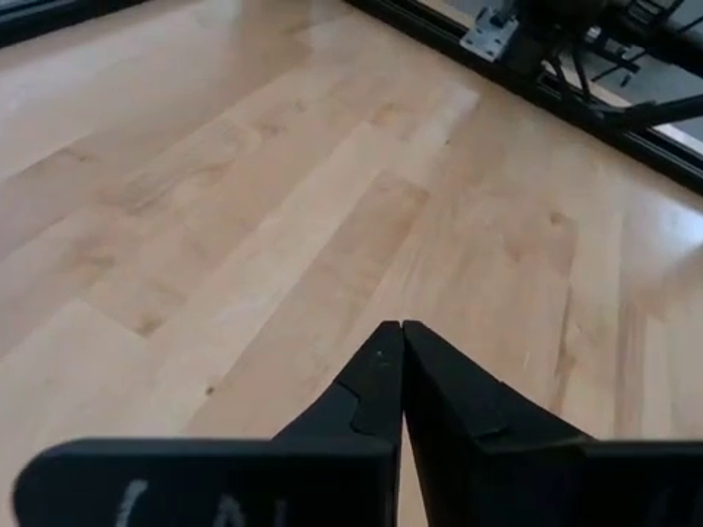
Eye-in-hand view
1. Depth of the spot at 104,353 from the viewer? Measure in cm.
24.8 centimeters
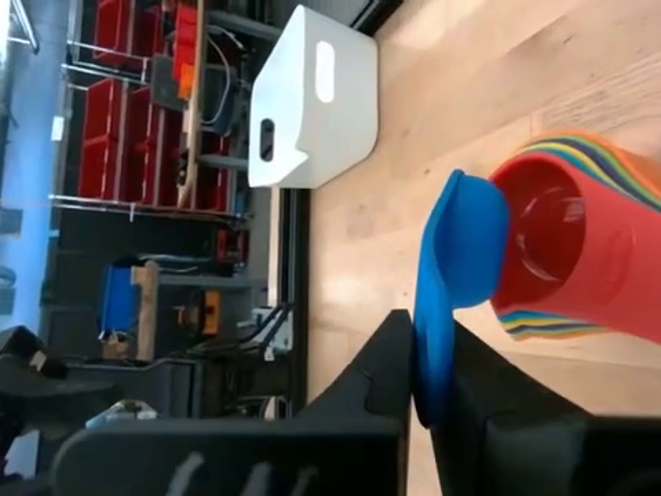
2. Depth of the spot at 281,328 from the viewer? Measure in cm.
57.5 centimeters
